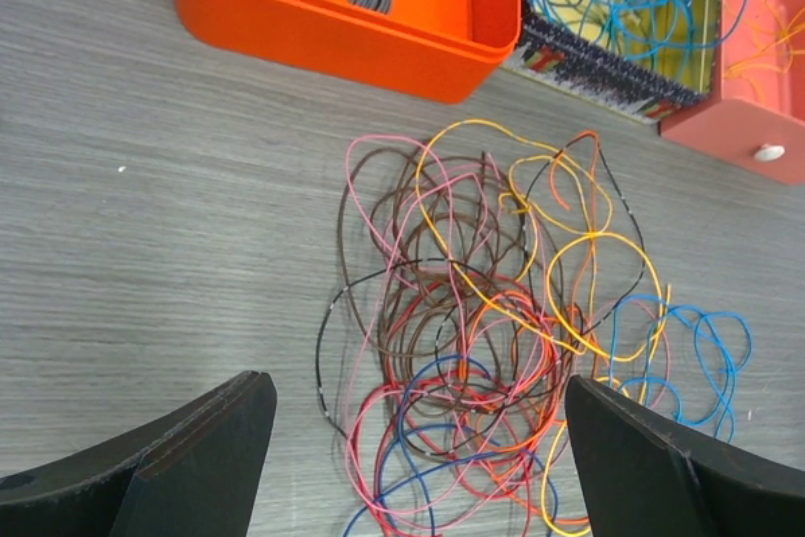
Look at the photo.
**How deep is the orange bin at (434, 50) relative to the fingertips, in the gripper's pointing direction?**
8.7 in

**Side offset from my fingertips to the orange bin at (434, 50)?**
0.3 in right

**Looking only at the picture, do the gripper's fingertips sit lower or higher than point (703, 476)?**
higher

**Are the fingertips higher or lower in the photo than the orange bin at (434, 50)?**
lower

